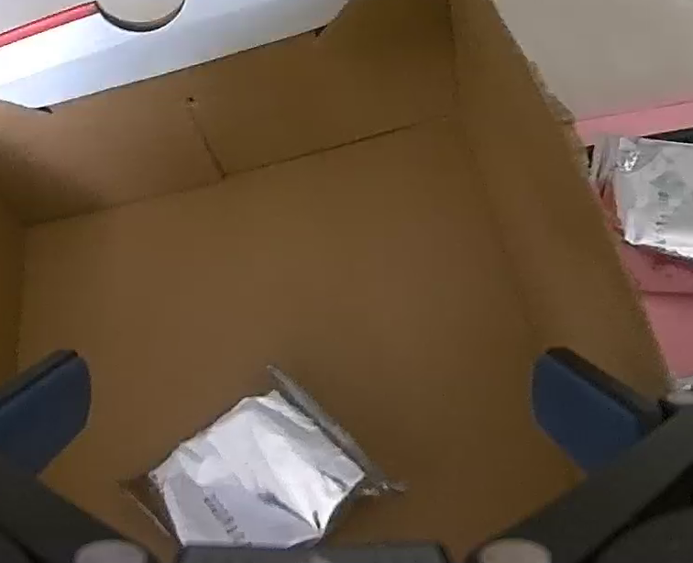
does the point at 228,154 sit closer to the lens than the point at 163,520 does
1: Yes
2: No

2

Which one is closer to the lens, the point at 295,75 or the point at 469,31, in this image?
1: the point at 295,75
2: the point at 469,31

2

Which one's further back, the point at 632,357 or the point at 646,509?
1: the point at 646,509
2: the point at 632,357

2

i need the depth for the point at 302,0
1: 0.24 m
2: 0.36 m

1

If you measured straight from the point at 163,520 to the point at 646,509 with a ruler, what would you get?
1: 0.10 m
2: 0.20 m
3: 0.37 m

2

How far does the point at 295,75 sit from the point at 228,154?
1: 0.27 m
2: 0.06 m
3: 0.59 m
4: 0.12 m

2

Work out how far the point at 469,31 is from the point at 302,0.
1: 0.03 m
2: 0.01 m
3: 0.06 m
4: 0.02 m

3

